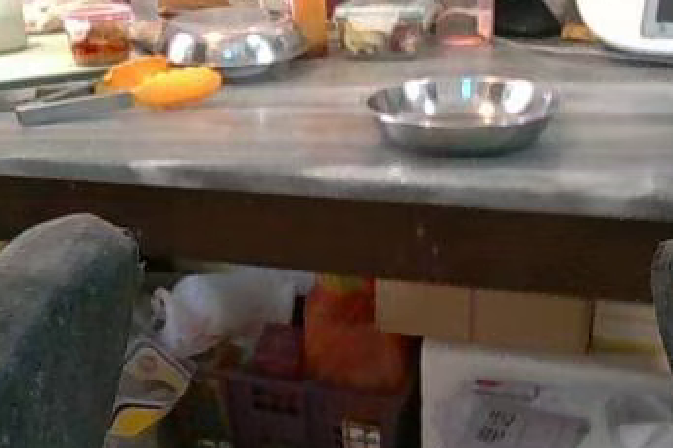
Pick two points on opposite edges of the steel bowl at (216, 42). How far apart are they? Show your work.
True span: about 15.3 cm
Endpoints: (165, 42), (304, 42)
Apparent span = 304 - 165 = 139 px
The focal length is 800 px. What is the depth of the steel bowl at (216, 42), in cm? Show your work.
Depth = focal length * true span / apparent span = 800 * 15.3 / 139 = 88.1 cm
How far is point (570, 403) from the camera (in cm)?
105.1
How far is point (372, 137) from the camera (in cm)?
64.1
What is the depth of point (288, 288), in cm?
139.7
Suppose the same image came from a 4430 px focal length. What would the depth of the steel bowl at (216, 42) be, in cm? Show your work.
Depth = focal length * true span / apparent span = 4430 * 15.3 / 139 = 487.6 cm
